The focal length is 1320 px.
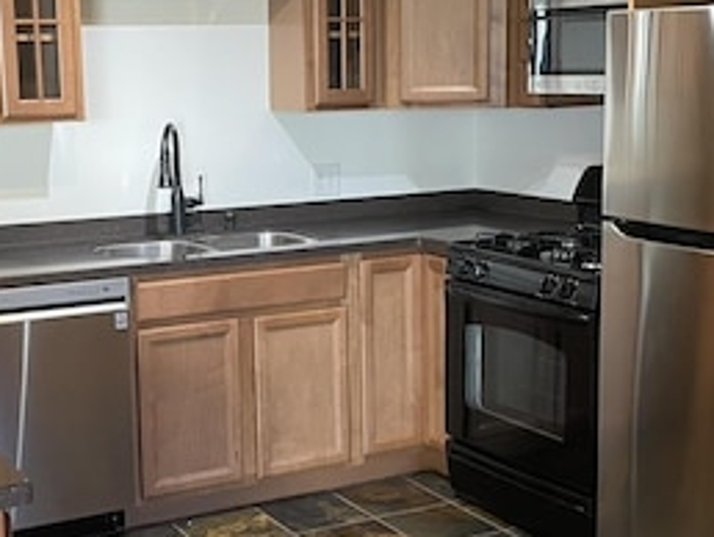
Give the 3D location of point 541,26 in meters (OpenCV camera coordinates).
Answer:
(0.62, -0.82, 4.48)

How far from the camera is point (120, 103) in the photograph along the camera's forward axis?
4663mm

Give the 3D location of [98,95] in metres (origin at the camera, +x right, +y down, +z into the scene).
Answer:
(-0.91, -0.61, 4.61)

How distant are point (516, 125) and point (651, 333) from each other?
6.28 feet

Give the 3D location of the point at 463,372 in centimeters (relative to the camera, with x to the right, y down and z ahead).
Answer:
(36, 35, 447)

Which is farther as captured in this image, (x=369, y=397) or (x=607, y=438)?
(x=369, y=397)

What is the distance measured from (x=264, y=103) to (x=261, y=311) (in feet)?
3.13

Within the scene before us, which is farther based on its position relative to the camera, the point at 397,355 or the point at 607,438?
the point at 397,355

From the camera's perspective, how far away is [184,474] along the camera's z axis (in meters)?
4.35

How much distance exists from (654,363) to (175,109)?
2159 millimetres

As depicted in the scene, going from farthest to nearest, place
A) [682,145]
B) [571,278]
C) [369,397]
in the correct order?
[369,397]
[571,278]
[682,145]

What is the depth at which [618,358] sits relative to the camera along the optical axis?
349 centimetres

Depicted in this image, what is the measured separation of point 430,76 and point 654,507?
1950 mm

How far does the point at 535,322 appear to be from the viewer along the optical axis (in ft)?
13.3

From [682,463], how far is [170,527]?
70.8 inches

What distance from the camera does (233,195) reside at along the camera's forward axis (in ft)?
16.2

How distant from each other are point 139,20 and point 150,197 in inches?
25.0

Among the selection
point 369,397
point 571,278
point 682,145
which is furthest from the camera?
point 369,397

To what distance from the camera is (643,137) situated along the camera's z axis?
131 inches

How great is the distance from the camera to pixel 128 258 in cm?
429

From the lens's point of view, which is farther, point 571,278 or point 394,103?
point 394,103

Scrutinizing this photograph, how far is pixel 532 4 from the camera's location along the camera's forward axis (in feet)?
15.0

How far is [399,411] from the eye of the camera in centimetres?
473
